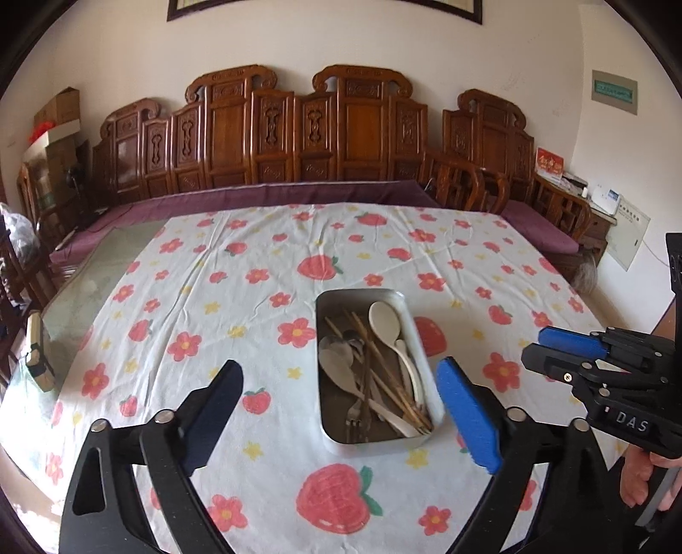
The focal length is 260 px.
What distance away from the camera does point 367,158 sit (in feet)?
4.014

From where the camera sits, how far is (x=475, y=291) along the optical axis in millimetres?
452

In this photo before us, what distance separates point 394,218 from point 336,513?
0.648 meters

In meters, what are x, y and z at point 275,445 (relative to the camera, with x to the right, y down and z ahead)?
(-0.070, 0.168, 0.241)

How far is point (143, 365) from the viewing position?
0.961ft

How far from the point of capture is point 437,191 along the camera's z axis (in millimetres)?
1100

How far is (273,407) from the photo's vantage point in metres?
0.277

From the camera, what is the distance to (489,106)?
1070mm

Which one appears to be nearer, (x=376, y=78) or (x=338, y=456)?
(x=338, y=456)

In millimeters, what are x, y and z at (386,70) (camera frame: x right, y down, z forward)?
(237, -1130, 982)

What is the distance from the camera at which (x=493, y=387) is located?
29.7cm

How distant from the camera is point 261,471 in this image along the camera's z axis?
0.709 feet

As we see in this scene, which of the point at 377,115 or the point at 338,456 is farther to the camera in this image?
the point at 377,115

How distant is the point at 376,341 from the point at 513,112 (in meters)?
1.706

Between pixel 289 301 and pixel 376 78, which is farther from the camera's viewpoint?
pixel 376 78

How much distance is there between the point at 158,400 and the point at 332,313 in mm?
278

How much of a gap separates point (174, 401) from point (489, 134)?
1.769m

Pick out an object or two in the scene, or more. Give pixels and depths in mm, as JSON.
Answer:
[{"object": "rectangular grey metal tray", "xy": [339, 405], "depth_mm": 283}, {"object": "cream plastic spoon", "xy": [383, 320], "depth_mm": 354}]
